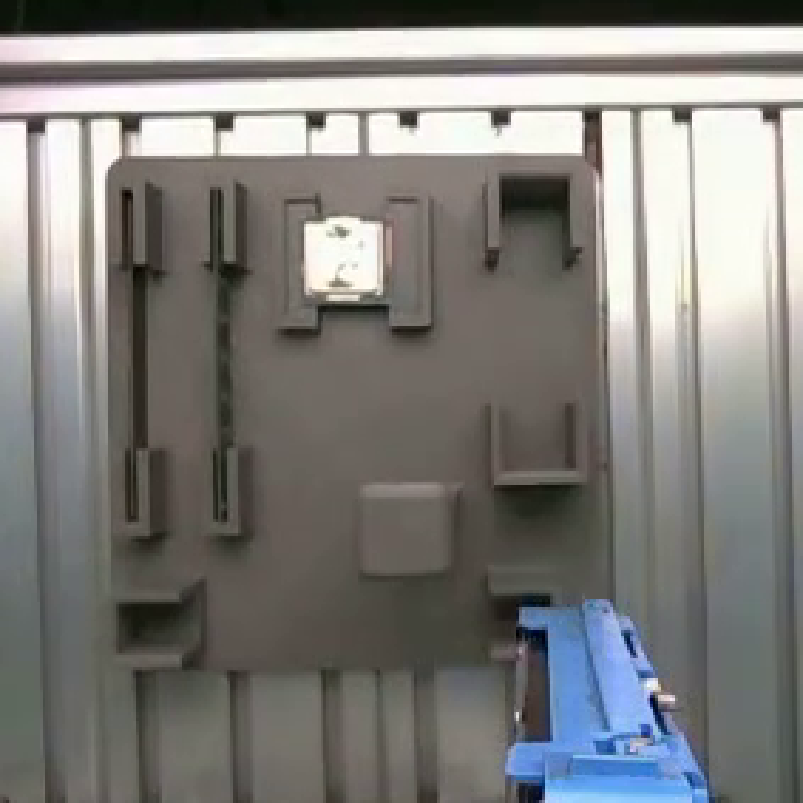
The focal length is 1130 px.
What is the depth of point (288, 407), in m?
0.47
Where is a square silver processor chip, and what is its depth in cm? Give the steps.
Position in the image: (341, 248)
Edge pixels: (302, 259), (387, 259)
Size in pixels = 387 - 302 = 85 px
True size ≈ 3.5 cm
Distance from the camera = focal length * true size / size in pixels = 1130 * 3.5 / 85 = 46.5 cm
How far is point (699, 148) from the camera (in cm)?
49.4
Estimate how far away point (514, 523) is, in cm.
48.2
